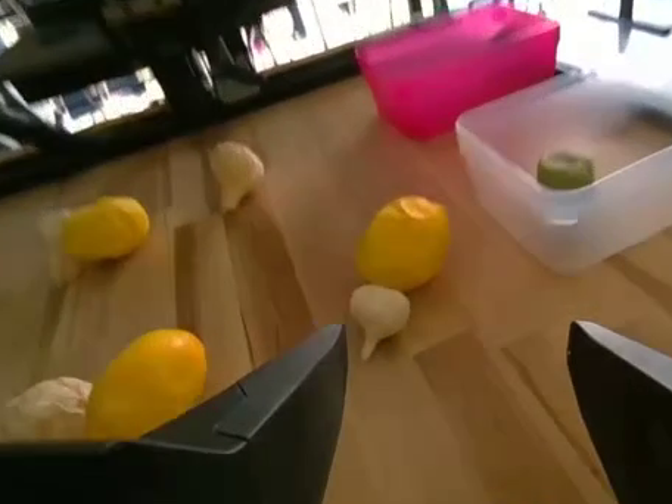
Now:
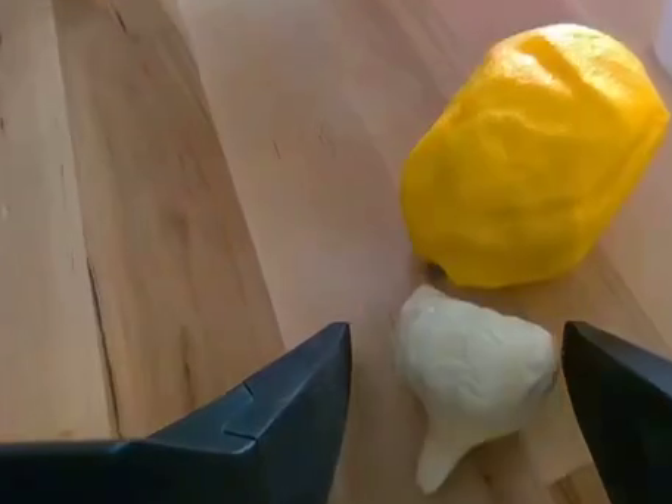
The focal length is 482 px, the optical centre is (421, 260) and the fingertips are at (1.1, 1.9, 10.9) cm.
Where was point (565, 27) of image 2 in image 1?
[407, 198]
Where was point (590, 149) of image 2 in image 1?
[412, 234]
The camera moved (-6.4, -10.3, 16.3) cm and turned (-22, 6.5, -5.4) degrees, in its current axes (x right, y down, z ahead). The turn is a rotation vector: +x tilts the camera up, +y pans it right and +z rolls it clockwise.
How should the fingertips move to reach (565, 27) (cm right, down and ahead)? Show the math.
Match in image 1: (407, 198)
Lens distortion: small
Without the rotation = (407, 198) rotated by (22, -6.5, 5.4) degrees = (362, -17)
Parallax in x = 362 - 565 = -203 px
Pixels from centre = 362 - 421 = -59 px
Depth = (focal length * move right - pixels from centre * move ahead) / parallax = (482 * (-6.4) - (-59) * 16.3) / (-203) = (-3084.8 - (-961.7)) / (-203) = -2123.1 / (-203) = 10.5 cm
Right of the camera = (x - centre x) * depth / focal length = (565 - 421) * 10.5 / 482 = 3.1 cm
Down from the camera = (y - centre y) * depth / focal length = (27 - 260) * 10.5 / 482 = -5.1 cm
Offset = (right, down, depth) - fingertips = (3.1, -5.1, 10.5) - (1.1, 1.9, 10.9) = (2.0, -7.0, -0.4) cm
Would closing now pinch that exact spot? no
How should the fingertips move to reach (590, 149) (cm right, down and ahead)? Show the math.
Match in image 1: (412, 234)
Lens distortion: small
Without the rotation = (412, 234) rotated by (22, -6.5, 5.4) degrees = (365, 30)
Parallax in x = 365 - 590 = -225 px
Pixels from centre = 365 - 421 = -56 px
Depth = (focal length * move right - pixels from centre * move ahead) / parallax = (482 * (-6.4) - (-56) * 16.3) / (-225) = (-3084.8 - (-912.8)) / (-225) = -2172 / (-225) = 9.7 cm
Right of the camera = (x - centre x) * depth / focal length = (590 - 421) * 9.7 / 482 = 3.4 cm
Down from the camera = (y - centre y) * depth / focal length = (149 - 260) * 9.7 / 482 = -2.2 cm
Offset = (right, down, depth) - fingertips = (3.4, -2.2, 9.7) - (1.1, 1.9, 10.9) = (2.3, -4.1, -1.2) cm
Would closing now pinch that exact spot? no
